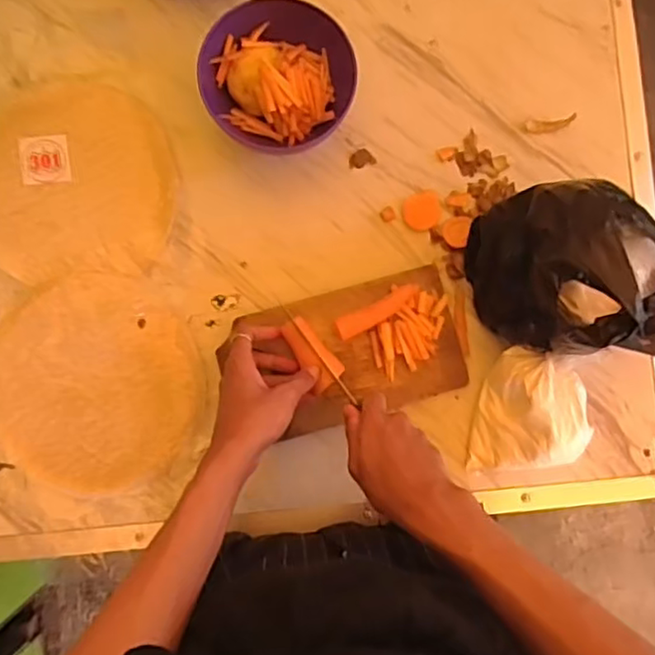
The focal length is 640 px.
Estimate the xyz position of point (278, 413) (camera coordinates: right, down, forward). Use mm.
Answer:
(-43, 75, 550)

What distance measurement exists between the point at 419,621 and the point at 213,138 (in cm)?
50.3

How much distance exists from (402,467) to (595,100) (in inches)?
18.60

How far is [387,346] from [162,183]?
289mm

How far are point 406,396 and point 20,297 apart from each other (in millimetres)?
409

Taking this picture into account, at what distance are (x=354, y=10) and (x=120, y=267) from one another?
1.250 ft

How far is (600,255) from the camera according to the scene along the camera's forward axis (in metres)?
0.51

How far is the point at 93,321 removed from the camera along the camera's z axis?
0.65 m

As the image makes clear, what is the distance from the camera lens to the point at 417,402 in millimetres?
674

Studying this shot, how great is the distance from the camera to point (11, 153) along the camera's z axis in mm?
660

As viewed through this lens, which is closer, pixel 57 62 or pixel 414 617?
pixel 414 617

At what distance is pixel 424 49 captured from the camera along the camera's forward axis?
707mm

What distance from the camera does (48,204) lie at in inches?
25.87

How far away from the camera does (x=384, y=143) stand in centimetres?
69.5

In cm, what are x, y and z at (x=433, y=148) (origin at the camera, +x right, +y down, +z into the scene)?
(11.5, -19.4, 69.5)

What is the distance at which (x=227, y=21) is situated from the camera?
25.08 inches

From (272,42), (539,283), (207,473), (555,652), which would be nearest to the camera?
(555,652)

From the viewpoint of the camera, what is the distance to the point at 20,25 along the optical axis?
2.230 ft

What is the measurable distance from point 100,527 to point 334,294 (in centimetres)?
33.8

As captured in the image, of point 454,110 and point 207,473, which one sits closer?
point 207,473

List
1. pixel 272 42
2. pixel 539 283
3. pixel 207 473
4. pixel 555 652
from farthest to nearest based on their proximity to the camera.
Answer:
pixel 272 42 > pixel 539 283 > pixel 207 473 > pixel 555 652

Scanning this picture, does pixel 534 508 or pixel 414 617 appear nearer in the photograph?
pixel 414 617

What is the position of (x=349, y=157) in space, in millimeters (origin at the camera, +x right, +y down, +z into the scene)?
(23, -182, 688)
